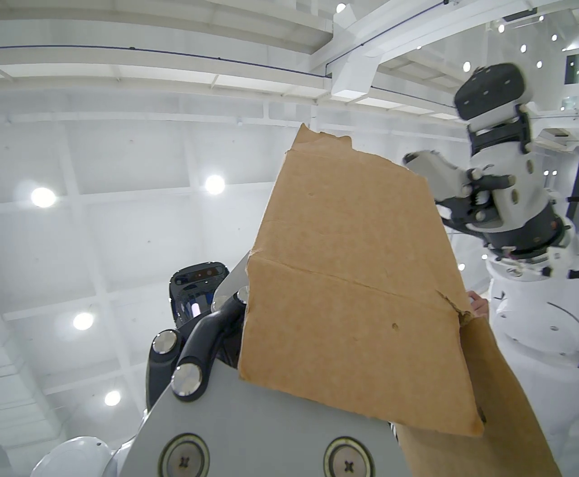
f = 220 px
Compare the surface at <394, 44> with the surface at <268, 112>: which one is closer to the camera?
A) the surface at <394, 44> B) the surface at <268, 112>
A) the surface at <394, 44>
Would you say the surface at <440, 16> lies more than 1 m from where the camera is?
A) No B) Yes
B) Yes
How far is the surface at <101, 307> from where the picture was taken?
A) 1.83 m B) 2.57 m C) 3.62 m D) 1.30 m
C) 3.62 m
Guess how far the surface at <188, 129> is from the lens.
A) 5.60 m B) 1.17 m C) 1.97 m D) 3.33 m
D) 3.33 m
